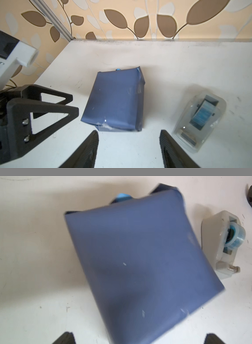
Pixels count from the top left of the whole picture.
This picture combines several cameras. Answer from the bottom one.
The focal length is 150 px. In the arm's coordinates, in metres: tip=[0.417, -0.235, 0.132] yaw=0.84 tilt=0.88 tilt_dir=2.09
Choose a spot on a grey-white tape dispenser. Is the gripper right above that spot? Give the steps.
Grey-white tape dispenser: at (219, 240)
Where the gripper would land: (123, 336)
Error right in the image ≈ 0.187 m
Error up in the image ≈ 0.136 m
Image right, in the arm's axes = (cos(yaw), sin(yaw)) = (cos(0.84), sin(0.84)) = (0.667, 0.745)
Image up, in the arm's axes = (-sin(yaw), cos(yaw)) = (-0.745, 0.667)
Move = error right * image right + error up * image up = 0.187 * (0.667, 0.745) + 0.136 * (-0.745, 0.667) = (0.023, 0.230) m
Goal = tip + move = (0.417, -0.235) + (0.023, 0.230) = (0.440, -0.005) m
Distance to move = sqrt(0.023^2 + 0.230^2) = 0.231 m
Lined up (within 0.02 m)? 0.231 >= 0.02, so no
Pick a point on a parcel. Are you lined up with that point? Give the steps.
Parcel: at (135, 268)
Where the gripper would land: (123, 336)
Error right in the image ≈ 0.009 m
Error up in the image ≈ 0.056 m
Image right, in the arm's axes = (cos(yaw), sin(yaw)) = (cos(0.84), sin(0.84)) = (0.667, 0.745)
Image up, in the arm's axes = (-sin(yaw), cos(yaw)) = (-0.745, 0.667)
Move = error right * image right + error up * image up = 0.009 * (0.667, 0.745) + 0.056 * (-0.745, 0.667) = (-0.036, 0.044) m
Goal = tip + move = (0.417, -0.235) + (-0.036, 0.044) = (0.381, -0.191) m
Distance to move = sqrt((-0.036)^2 + 0.044^2) = 0.057 m
Lined up (within 0.02 m)? 0.057 >= 0.02, so no
